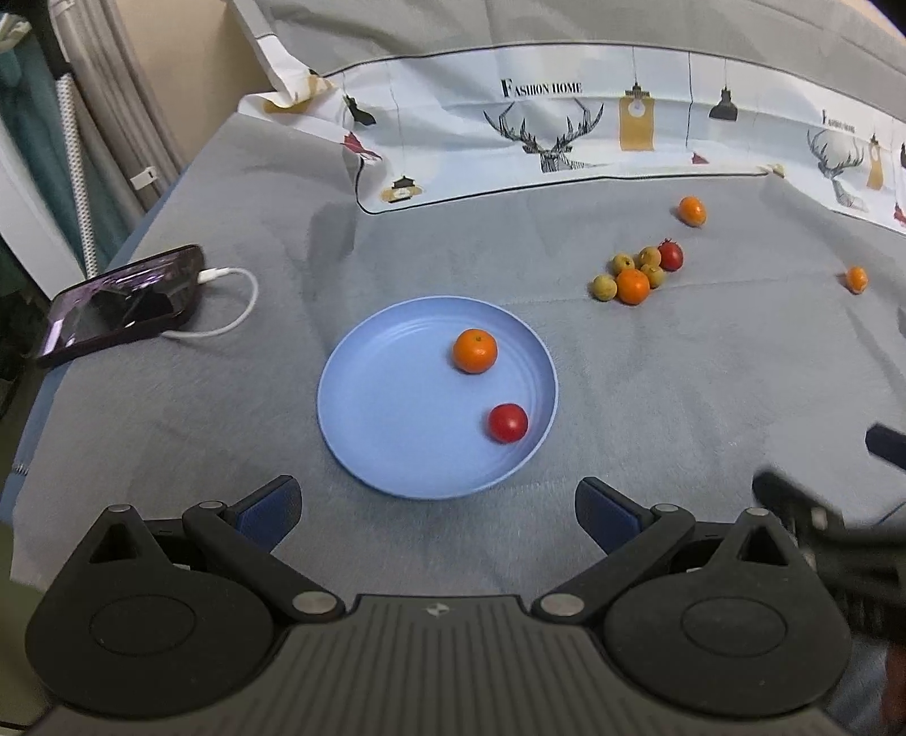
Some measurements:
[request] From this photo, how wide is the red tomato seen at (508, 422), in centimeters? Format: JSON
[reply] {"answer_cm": 3.3}
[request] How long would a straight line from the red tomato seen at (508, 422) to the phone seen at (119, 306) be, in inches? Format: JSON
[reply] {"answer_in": 11.9}
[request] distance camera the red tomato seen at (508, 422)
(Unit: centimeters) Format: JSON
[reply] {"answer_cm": 31.5}
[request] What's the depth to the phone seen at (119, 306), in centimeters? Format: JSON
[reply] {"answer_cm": 23.0}
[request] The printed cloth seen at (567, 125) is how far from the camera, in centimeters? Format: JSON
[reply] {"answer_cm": 54.3}
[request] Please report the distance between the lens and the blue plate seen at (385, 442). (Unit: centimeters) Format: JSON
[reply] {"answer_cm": 33.2}
